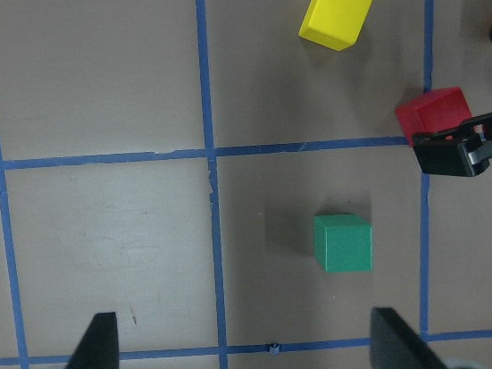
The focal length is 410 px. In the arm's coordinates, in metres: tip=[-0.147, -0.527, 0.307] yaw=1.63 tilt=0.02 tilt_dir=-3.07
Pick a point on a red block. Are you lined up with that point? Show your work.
Red block: pixel (439, 110)
Going straight down, the gripper lands at: (221, 196)
Gap right in the picture ≈ 0.216 m
Gap up in the picture ≈ 0.089 m
Picture right, in the arm's axes = (cos(yaw), sin(yaw)) = (cos(1.63), sin(1.63)) = (-0.059, 0.998)
Picture up, in the arm's axes = (-sin(yaw), cos(yaw)) = (-0.998, -0.059)
Move = gap right × picture right + gap up × picture up = 0.216 × (-0.059, 0.998) + 0.089 × (-0.998, -0.059) = (-0.102, 0.210) m
New position = tip + move = (-0.147, -0.527) + (-0.102, 0.210) = (-0.249, -0.317) m
Length of the move = √((-0.102)² + 0.210²) = 0.233 m
Lined up (within 0.02 m)? 0.233 ≥ 0.02, so no
